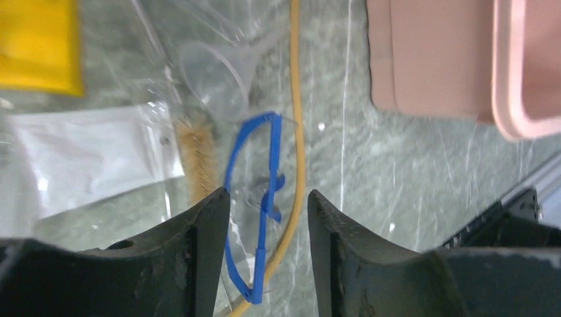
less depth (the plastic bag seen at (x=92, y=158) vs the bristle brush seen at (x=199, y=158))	the plastic bag
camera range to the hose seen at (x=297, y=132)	11 inches
